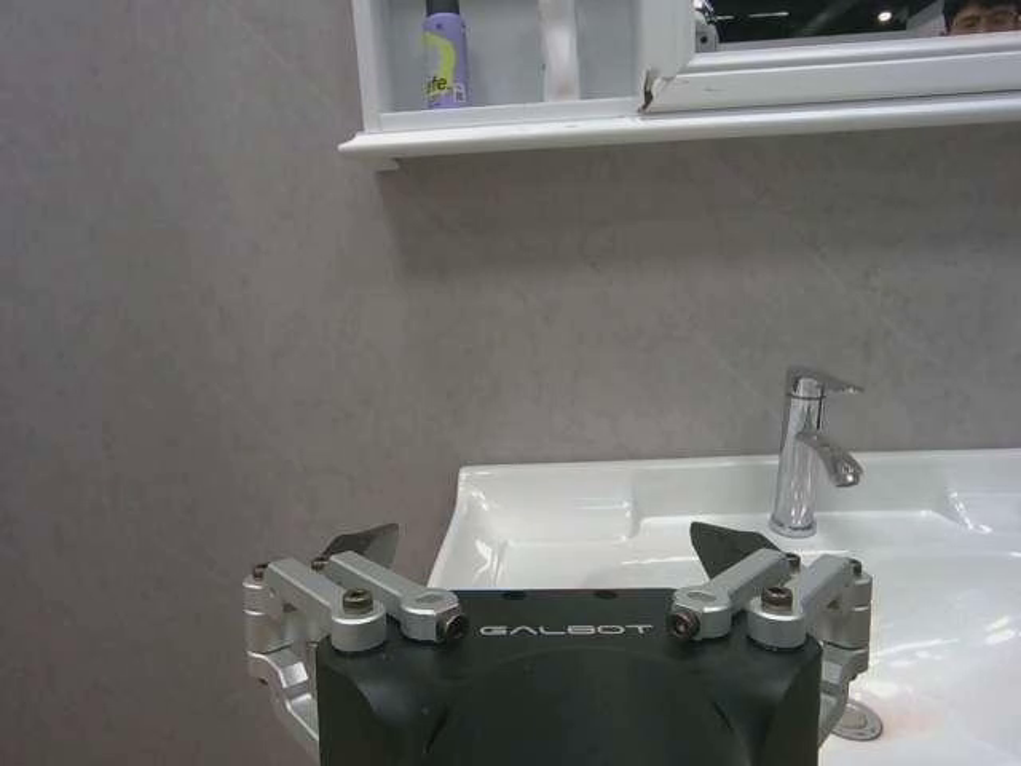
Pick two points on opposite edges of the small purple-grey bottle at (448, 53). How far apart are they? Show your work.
Physical size ~ 4.0 cm
Opposite edges: (426, 54), (466, 53)
Size in pixels = sqrt((466 - 426)**2 + (54 - 53)**2) = 40 px
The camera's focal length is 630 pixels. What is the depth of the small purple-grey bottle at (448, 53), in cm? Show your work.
Depth = focal length * physical size / size in pixels = 630 * 4.0 / 40 = 63.0 cm
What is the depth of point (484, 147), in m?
0.603
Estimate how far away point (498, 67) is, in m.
0.685
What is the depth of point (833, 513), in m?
0.746
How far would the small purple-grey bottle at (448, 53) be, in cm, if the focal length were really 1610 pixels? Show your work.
Depth = focal length * physical size / size in pixels = 1610 * 4.0 / 40 = 161.0 cm
